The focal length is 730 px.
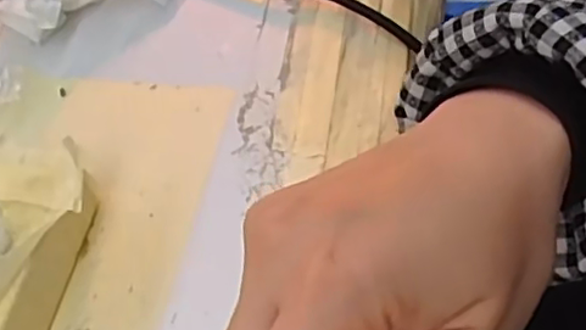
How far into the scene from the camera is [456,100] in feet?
0.76

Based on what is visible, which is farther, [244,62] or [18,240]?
[244,62]

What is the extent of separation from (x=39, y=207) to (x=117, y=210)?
0.134ft

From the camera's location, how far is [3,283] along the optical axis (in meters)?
0.25

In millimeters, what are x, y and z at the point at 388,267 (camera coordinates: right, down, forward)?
(22, 23, 169)

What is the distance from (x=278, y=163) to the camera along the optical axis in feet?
1.02

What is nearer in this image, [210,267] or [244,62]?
[210,267]

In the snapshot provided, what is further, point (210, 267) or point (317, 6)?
point (317, 6)

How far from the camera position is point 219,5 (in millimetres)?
369

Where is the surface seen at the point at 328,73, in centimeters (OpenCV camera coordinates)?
(1.6, -4.2, 33.2)

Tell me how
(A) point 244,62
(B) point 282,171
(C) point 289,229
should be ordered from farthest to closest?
1. (A) point 244,62
2. (B) point 282,171
3. (C) point 289,229

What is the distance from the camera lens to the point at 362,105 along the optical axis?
323mm

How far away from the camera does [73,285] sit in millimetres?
287

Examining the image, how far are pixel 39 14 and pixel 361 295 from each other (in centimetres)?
24.1

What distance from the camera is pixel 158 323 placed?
0.28m

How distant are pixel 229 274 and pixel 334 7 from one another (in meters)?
0.14

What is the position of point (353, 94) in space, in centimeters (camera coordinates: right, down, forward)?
(2.7, -3.2, 32.6)

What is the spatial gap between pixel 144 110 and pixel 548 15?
0.19 meters

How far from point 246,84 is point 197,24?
0.05 meters

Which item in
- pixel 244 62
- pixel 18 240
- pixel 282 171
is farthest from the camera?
pixel 244 62

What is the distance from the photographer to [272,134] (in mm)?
319

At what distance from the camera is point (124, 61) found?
34.9 cm

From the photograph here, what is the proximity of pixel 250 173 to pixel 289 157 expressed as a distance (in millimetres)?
18
